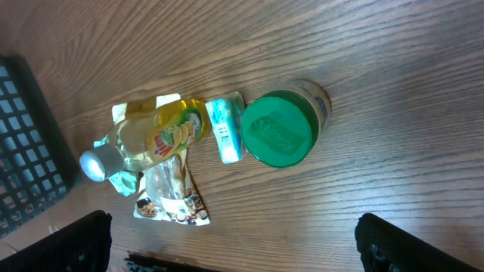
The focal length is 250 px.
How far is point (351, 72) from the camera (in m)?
0.24
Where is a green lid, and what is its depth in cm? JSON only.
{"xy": [280, 127], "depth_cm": 20.7}
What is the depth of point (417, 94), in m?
0.22
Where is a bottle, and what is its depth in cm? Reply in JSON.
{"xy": [147, 138], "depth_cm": 25.5}
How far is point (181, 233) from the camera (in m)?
0.48
